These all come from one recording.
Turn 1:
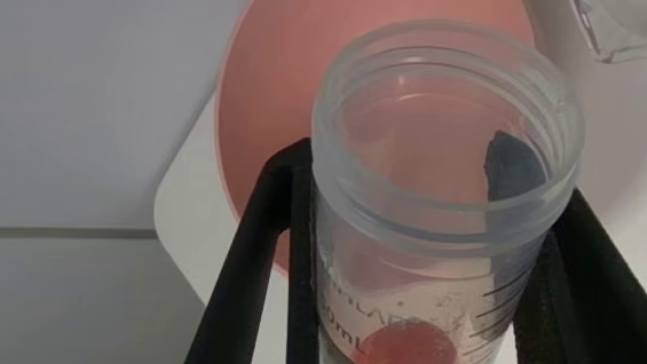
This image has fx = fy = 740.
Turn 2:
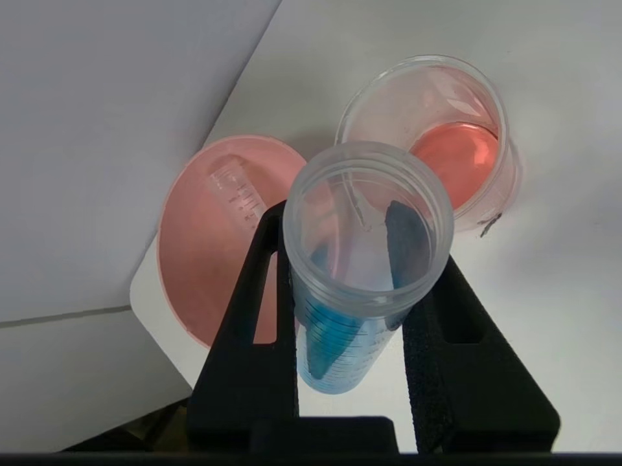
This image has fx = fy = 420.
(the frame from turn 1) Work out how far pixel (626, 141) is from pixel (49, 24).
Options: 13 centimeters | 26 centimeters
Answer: 26 centimeters
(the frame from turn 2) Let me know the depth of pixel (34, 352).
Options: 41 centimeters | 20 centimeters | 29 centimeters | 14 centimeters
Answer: 41 centimeters
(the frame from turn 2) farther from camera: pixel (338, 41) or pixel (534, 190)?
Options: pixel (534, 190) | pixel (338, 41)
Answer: pixel (338, 41)
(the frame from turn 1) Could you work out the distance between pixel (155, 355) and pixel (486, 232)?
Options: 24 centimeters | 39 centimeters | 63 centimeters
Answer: 63 centimeters
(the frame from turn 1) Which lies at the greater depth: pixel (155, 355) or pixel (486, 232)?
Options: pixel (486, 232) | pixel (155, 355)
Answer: pixel (155, 355)
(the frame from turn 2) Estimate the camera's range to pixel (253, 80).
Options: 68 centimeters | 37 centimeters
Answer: 37 centimeters
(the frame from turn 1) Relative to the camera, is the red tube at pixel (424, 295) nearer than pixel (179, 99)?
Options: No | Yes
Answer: Yes
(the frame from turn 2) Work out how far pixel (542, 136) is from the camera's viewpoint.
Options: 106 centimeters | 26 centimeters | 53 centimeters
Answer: 26 centimeters
